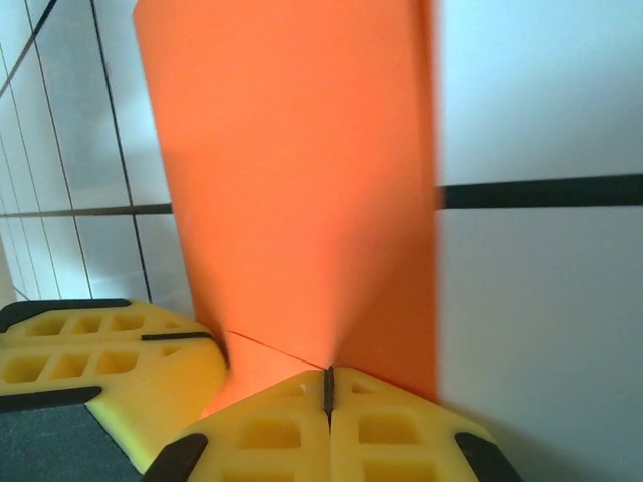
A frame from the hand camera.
For this image, determine the depth of point (87, 105). Reply in plain English.
Looks like 7.2 in.
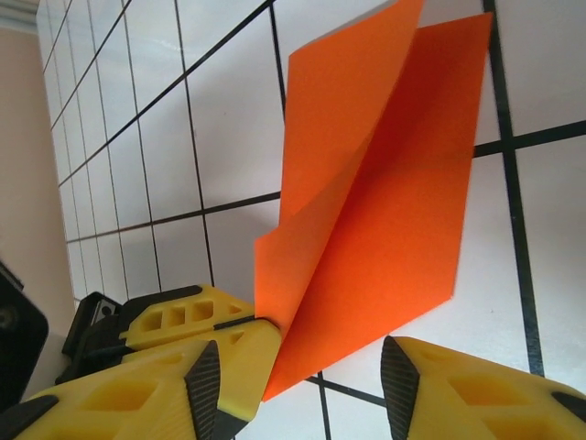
For this image, determine the depth of point (394, 148). Reply in plain English.
Looks like 5.6 in.
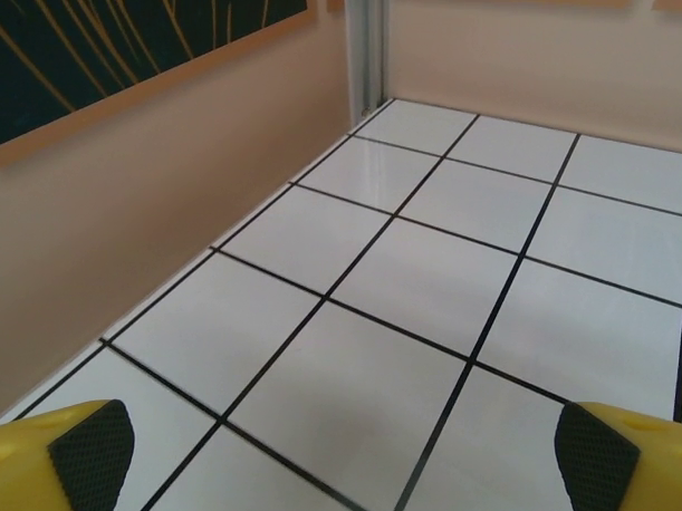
For this image, determine the depth of point (566, 270). Reply in plain English.
Looks like 11.7 in.
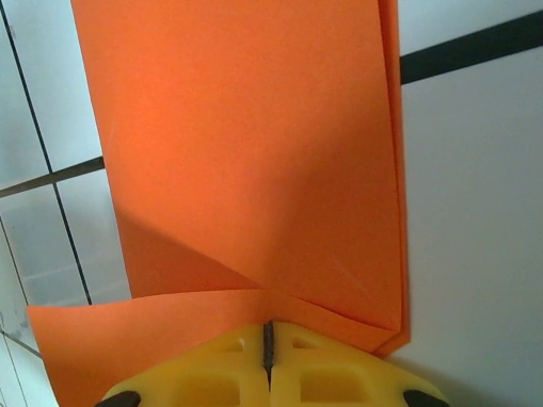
For this image, determine the depth of point (370, 50). Reply in plain English.
Looks like 2.4 in.
